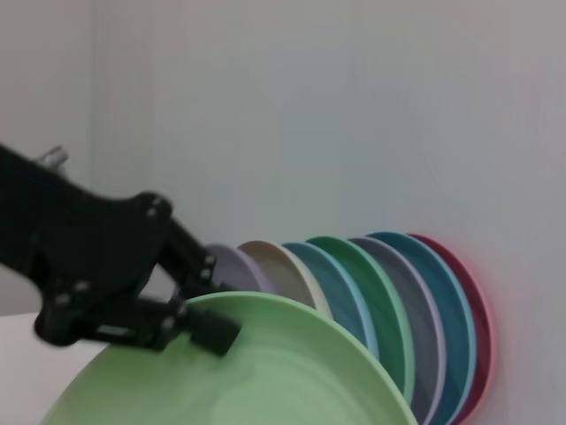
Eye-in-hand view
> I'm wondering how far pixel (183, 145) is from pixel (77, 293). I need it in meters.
approx 0.763 meters
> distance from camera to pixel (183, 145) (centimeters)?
The depth is 99.0 centimeters.
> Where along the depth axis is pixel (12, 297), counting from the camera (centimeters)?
124.8 centimeters from the camera.
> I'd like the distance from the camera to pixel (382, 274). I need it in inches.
16.4 inches from the camera.
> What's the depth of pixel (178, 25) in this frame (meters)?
Estimated at 0.984 meters.
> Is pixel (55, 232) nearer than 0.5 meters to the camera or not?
yes
